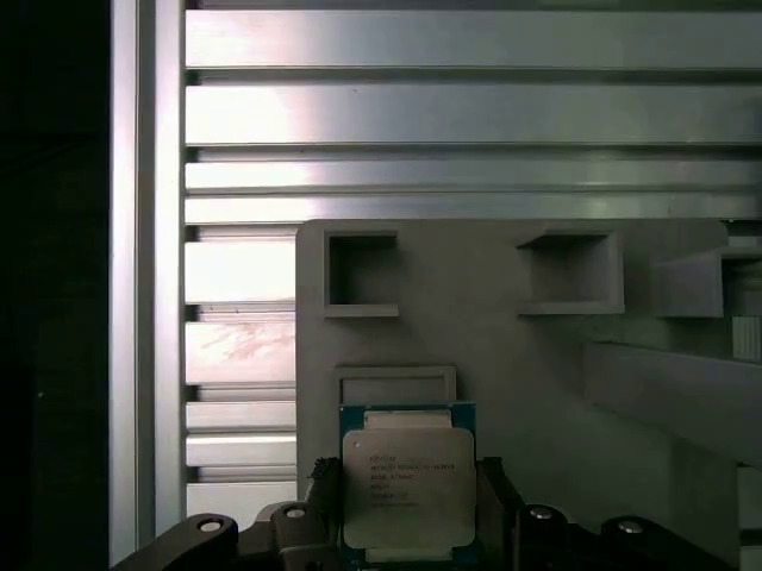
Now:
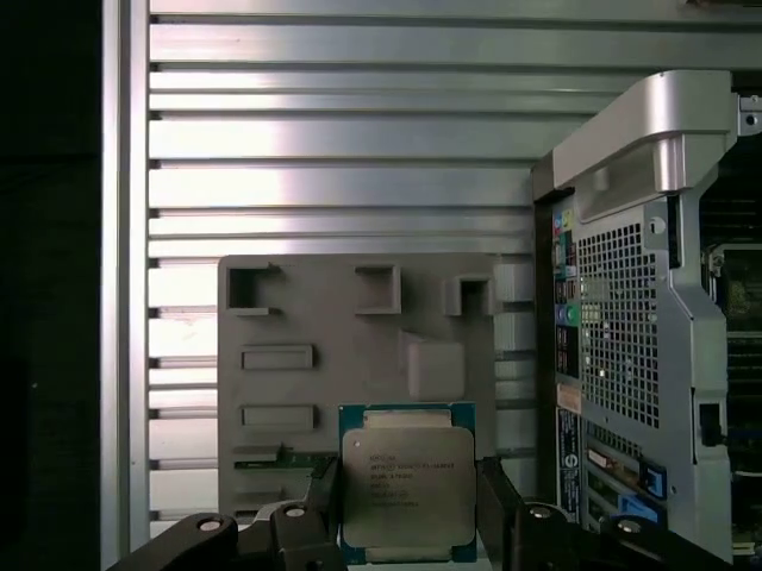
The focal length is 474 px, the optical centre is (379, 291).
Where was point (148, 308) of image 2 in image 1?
[183, 305]
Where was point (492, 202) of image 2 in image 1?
[723, 139]
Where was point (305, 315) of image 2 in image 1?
[437, 317]
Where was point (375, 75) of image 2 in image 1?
out of view
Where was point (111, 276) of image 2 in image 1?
[125, 254]
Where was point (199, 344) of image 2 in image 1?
[265, 363]
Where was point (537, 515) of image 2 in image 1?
on the gripper
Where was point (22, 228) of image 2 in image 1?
[26, 219]
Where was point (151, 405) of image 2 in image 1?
[190, 460]
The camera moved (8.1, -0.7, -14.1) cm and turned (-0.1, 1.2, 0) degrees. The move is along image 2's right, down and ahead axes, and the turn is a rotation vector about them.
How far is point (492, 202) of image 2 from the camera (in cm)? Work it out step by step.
Same point in image 1: (723, 139)
Lens distortion: small
With the camera's turn undone = (723, 139) rotated by (0.1, -1.2, 0) degrees = (708, 140)
Disparity in x = 708 - 492 = 216 px
Pixels from centre = 708 - 379 = 329 px
Depth = (focal length * move right - pixels from centre * move ahead) / disparity = (474 * 8.1 - 329 * (-14.1)) / 216 = (3839.4 - (-4638.9)) / 216 = 8478.3 / 216 = 39.3 cm
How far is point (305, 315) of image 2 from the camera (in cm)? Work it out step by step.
Same point in image 1: (437, 317)
Lens distortion: small
With the camera's turn undone = (437, 317) rotated by (0.1, -1.2, 0) degrees = (427, 316)
Disparity in x = 427 - 305 = 122 px
Pixels from centre = 427 - 379 = 48 px
Depth = (focal length * move right - pixels from centre * move ahead) / disparity = (474 * 8.1 - 48 * (-14.1)) / 122 = (3839.4 - (-676.8)) / 122 = 4516.2 / 122 = 37.0 cm
